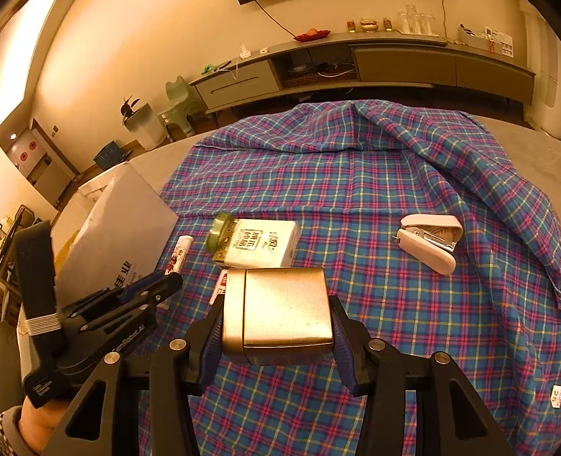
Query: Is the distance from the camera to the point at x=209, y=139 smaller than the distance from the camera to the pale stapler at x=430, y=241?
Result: no
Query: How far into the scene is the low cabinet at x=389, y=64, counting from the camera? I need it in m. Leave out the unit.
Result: 0.881
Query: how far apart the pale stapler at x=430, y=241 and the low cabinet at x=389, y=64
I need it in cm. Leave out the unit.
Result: 121.3
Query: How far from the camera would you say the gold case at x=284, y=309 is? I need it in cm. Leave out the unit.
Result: 10.0
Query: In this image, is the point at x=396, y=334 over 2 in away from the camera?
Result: yes
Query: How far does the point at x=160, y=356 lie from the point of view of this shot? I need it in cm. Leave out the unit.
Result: 6.4
